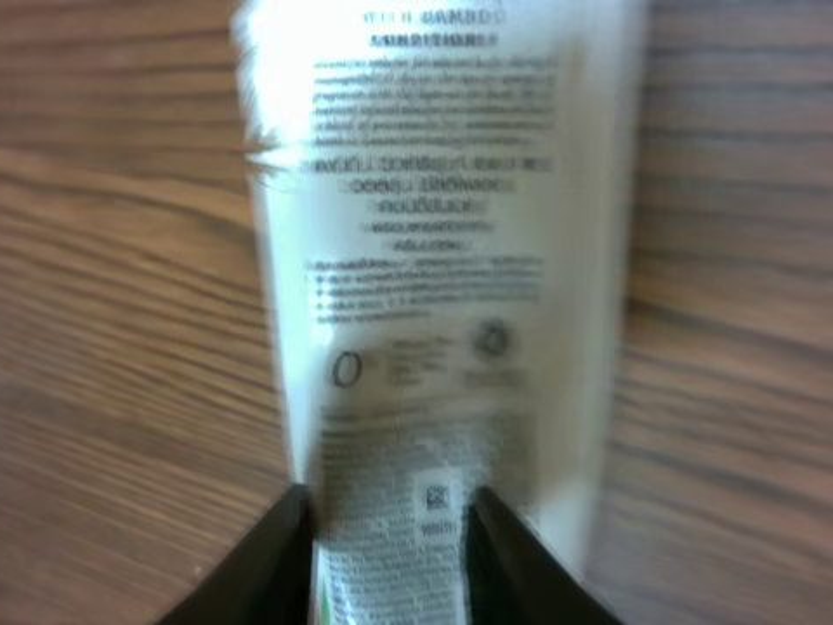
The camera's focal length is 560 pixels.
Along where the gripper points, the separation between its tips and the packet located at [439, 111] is 0.7 in.
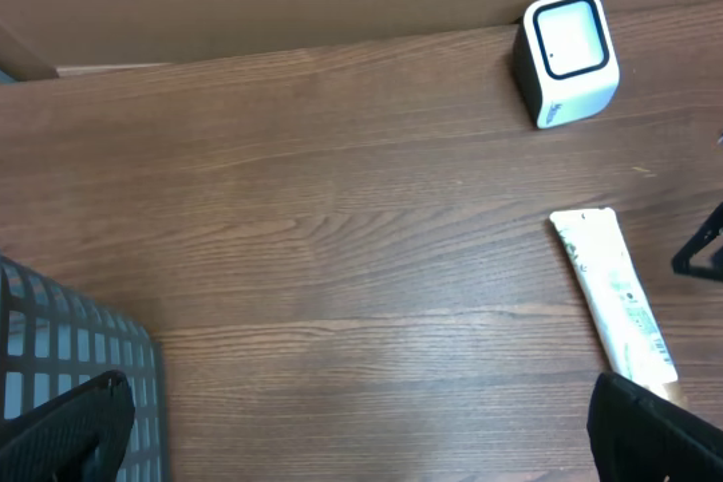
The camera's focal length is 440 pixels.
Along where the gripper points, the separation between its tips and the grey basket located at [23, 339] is 5.7 in.
